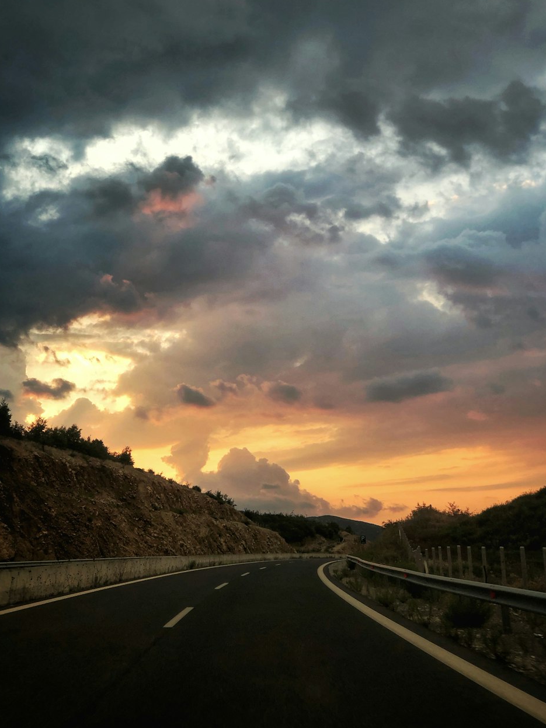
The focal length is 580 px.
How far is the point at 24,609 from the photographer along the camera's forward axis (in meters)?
10.2

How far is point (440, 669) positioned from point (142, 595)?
29.4 feet

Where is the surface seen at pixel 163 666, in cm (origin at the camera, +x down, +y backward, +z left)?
(295, -561, 107)

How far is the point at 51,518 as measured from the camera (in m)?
34.0

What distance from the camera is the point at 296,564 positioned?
3581 centimetres

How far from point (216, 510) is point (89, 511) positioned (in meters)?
32.2

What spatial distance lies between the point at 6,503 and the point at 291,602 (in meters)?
25.0

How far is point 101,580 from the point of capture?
1691cm

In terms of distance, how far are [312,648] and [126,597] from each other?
7151 millimetres

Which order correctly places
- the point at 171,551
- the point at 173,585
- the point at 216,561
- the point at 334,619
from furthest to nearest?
the point at 171,551, the point at 216,561, the point at 173,585, the point at 334,619

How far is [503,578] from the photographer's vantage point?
15.1 metres

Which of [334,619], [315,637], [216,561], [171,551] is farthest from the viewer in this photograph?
[171,551]

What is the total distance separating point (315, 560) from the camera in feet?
154

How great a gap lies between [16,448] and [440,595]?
3190cm

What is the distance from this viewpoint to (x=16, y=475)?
35319 millimetres

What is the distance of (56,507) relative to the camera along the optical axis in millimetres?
35442

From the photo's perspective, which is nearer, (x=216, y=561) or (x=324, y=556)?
(x=216, y=561)

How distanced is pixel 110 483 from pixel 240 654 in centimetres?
4341

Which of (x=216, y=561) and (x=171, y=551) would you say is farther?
(x=171, y=551)

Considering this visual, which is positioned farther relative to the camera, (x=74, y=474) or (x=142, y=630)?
(x=74, y=474)

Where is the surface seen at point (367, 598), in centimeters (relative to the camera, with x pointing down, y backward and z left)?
(524, -1293, -210)

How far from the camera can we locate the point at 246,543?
221 ft

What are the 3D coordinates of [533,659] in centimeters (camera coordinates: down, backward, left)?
(326, -640, -287)
